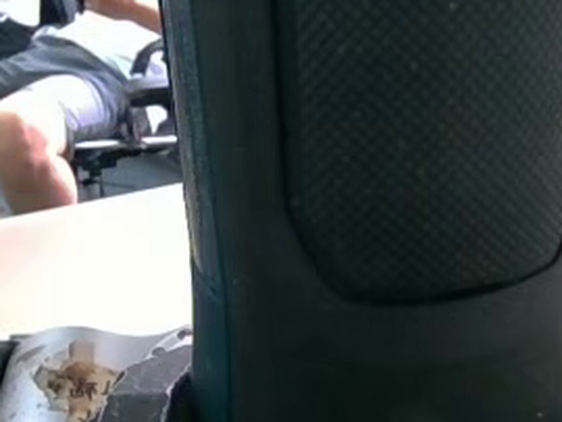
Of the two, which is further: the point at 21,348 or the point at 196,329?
the point at 21,348

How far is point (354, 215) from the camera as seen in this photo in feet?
0.202

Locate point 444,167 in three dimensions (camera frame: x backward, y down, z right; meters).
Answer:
(-0.061, -0.003, 0.012)

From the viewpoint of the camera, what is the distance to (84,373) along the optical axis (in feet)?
0.887

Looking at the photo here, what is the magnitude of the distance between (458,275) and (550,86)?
0.016 metres

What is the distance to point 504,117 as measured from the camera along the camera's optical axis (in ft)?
0.200

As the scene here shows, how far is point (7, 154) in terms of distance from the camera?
57.59 inches

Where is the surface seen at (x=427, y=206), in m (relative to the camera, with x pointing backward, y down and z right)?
(-0.061, 0.000, 0.011)

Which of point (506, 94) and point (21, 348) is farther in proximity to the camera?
point (21, 348)

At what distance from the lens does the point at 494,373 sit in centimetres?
6.6

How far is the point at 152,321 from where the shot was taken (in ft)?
1.577

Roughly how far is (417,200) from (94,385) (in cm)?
22.7

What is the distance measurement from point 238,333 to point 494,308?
2.1 centimetres

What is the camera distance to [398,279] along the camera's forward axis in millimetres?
63

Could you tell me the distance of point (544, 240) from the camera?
65 millimetres

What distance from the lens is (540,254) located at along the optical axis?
0.065 meters

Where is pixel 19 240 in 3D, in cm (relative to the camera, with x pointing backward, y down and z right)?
(-59.6, 2.2, -18.7)

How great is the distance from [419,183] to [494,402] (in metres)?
0.020

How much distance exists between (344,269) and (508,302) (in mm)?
14

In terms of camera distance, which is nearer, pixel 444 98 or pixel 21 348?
pixel 444 98

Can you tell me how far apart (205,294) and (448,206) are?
23mm
